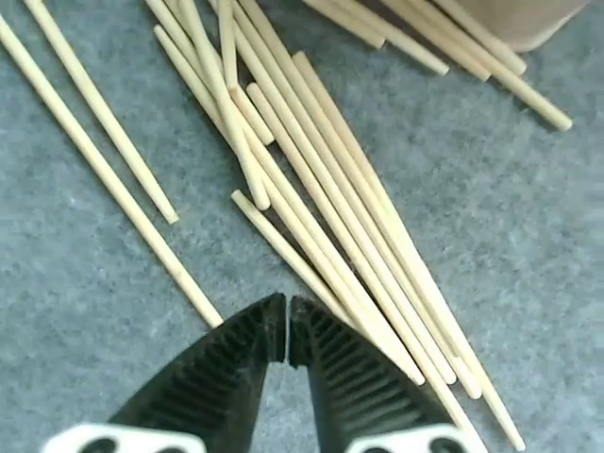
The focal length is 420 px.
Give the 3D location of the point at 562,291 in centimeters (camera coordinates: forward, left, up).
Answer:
(18.8, -11.0, -2.8)

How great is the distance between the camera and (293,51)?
17.6 centimetres

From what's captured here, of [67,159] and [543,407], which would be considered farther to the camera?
[543,407]

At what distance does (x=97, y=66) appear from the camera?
17.0 cm

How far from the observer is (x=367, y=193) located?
174 mm

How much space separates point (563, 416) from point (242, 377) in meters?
0.17

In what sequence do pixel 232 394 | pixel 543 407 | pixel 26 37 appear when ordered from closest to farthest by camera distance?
pixel 232 394 → pixel 26 37 → pixel 543 407

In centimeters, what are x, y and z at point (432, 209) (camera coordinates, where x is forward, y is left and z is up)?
(18.2, -5.1, 0.7)

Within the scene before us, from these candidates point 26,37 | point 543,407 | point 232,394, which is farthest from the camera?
point 543,407

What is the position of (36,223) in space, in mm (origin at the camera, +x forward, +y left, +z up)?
(170, 110, 1)

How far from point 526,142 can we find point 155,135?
0.16 meters

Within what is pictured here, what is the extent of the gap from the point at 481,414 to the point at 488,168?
10.8 cm

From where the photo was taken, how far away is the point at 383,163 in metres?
0.18

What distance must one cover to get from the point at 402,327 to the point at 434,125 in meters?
0.09

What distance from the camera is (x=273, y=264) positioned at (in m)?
0.18

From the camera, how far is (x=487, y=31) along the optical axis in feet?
0.58

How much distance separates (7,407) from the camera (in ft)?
0.56

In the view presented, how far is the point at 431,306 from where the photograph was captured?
0.18m

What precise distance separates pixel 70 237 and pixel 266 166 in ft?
0.27

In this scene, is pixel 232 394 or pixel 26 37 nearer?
pixel 232 394

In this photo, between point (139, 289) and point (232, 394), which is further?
point (139, 289)

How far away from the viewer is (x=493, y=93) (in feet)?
0.60

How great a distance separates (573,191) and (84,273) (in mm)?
210
